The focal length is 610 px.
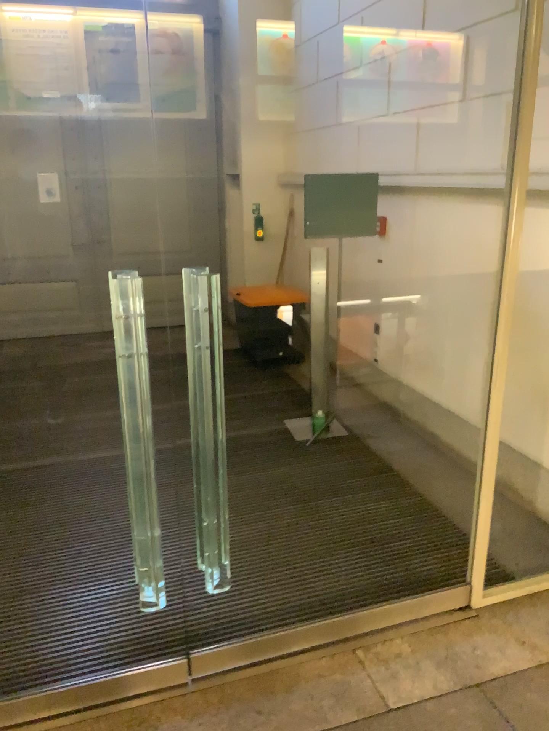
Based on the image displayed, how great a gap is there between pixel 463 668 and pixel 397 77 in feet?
12.3

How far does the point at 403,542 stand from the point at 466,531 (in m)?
0.38

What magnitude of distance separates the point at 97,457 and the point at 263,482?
114 centimetres

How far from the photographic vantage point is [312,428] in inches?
173

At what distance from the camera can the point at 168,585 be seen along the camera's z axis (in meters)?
2.80

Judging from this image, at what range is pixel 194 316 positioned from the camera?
1961 millimetres

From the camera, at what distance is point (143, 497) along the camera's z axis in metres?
2.09

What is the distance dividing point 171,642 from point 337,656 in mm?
658

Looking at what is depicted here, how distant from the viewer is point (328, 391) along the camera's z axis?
4.53 metres

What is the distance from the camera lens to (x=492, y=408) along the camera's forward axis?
7.81ft

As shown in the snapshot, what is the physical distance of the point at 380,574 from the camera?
2.89 meters

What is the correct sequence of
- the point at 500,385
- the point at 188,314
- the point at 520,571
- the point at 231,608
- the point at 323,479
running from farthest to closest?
the point at 323,479, the point at 520,571, the point at 231,608, the point at 500,385, the point at 188,314

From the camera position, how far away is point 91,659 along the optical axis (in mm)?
2371

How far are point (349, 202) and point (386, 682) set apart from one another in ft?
9.28

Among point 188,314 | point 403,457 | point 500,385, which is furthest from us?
point 403,457

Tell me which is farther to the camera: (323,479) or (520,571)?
(323,479)

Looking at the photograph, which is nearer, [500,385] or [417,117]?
[500,385]

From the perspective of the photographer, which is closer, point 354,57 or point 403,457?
point 403,457

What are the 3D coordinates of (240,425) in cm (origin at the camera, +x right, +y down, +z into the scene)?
(-25, 51, 460)

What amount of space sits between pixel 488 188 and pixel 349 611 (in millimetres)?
2375

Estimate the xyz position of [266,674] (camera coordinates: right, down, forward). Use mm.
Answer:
(-28, 1195, 2307)

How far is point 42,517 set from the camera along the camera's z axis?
3.39 metres

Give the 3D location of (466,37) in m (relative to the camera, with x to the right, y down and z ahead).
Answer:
(1.12, -1.86, 3.55)
